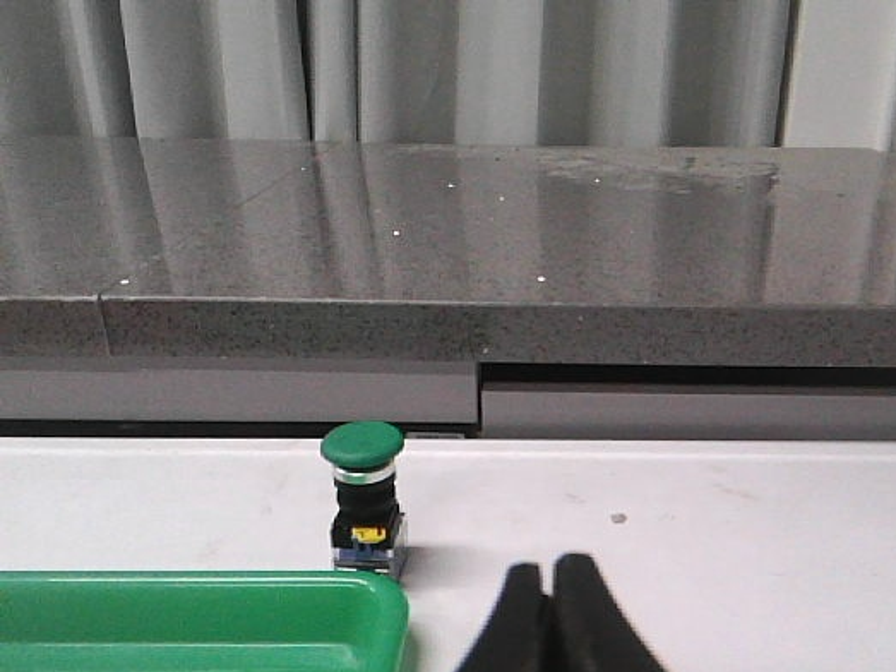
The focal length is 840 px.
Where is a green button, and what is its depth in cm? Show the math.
Location: (364, 444)
Edges: (321, 445), (401, 445)
Size in the image = 401 - 321 = 80 px
Real size ≈ 3.7 cm
Depth = focal length × real size / size in the image = 840 × 3.7 / 80 = 38.9 cm
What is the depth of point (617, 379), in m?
0.559
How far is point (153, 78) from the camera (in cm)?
105.1
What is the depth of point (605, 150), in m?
1.053
